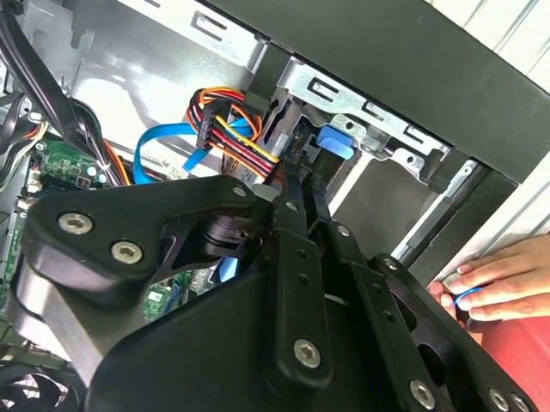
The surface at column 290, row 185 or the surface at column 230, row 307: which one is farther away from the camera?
the surface at column 290, row 185
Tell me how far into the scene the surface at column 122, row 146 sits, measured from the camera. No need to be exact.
12 in
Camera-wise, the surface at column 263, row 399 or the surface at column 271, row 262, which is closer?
the surface at column 263, row 399
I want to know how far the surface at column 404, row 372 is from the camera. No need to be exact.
3 in
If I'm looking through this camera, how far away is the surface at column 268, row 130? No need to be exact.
8 in
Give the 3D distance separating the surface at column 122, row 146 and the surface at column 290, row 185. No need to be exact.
9 in
